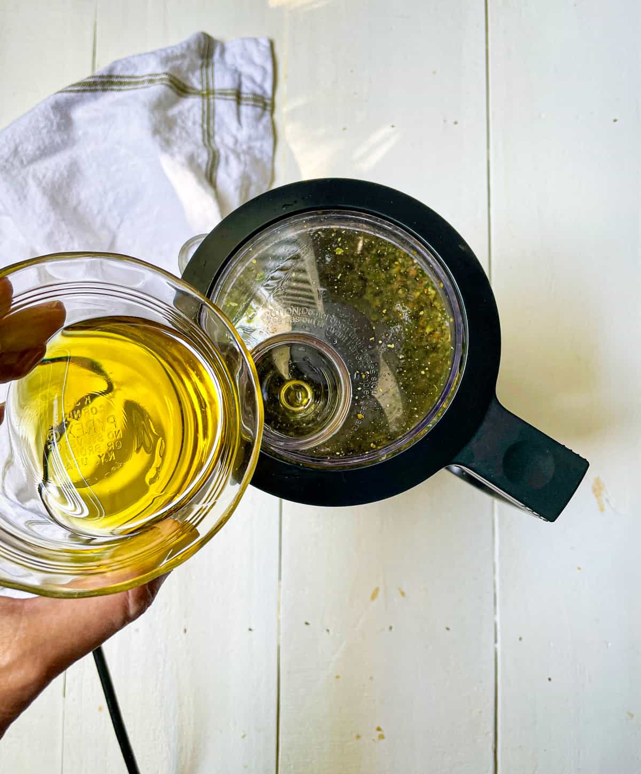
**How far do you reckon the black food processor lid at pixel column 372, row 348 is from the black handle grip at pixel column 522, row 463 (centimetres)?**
Close to 7.4 cm.

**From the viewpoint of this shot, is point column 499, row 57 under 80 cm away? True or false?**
true

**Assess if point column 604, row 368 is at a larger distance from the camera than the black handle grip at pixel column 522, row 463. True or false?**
true

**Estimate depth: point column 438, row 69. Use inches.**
The camera is 20.2 in from point column 438, row 69.

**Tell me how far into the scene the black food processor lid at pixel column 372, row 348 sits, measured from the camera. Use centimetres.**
Roughly 42.2 cm.

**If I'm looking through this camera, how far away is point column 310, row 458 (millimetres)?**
The camera is 421 mm from point column 310, row 458.

